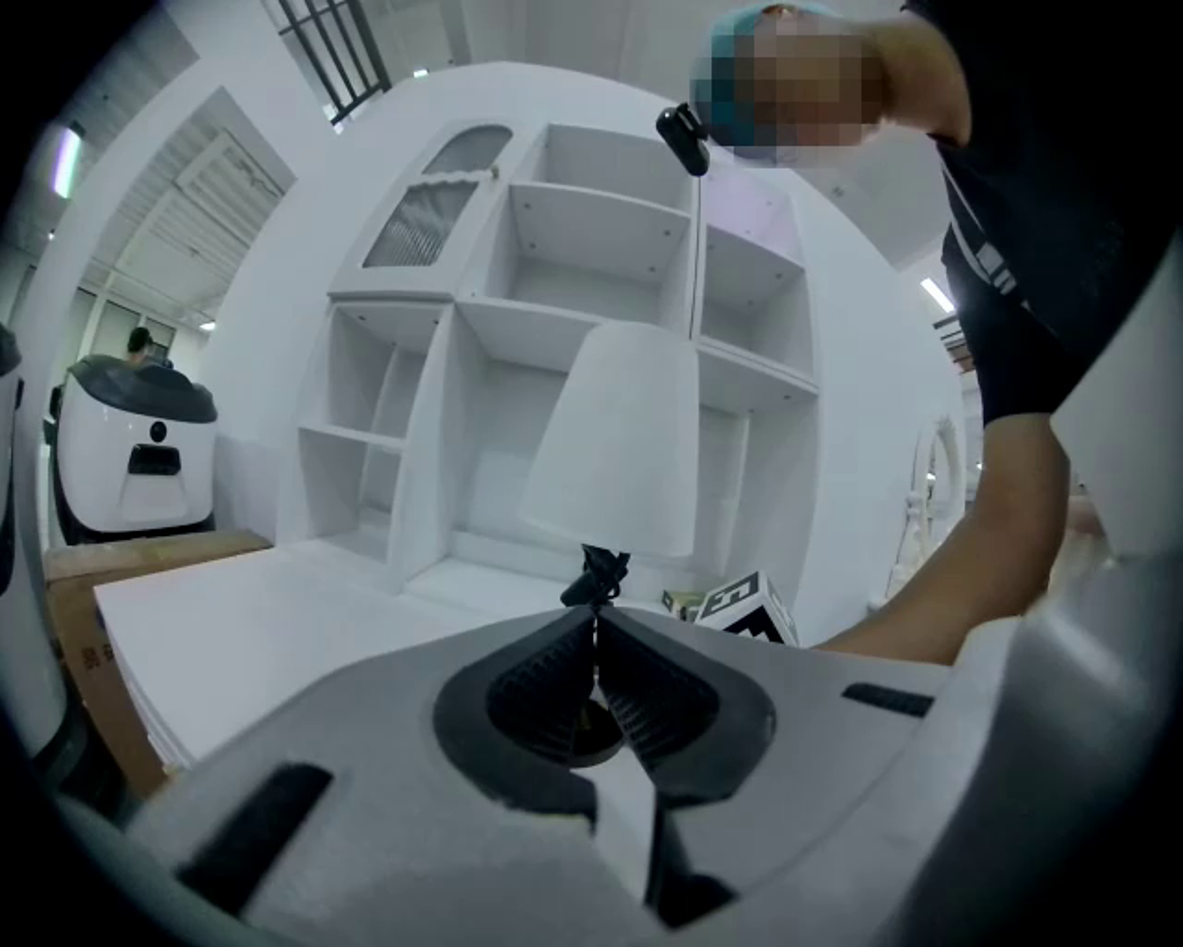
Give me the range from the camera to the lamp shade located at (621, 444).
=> about 18.0 cm
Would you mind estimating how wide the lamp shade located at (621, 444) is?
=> about 11.1 cm
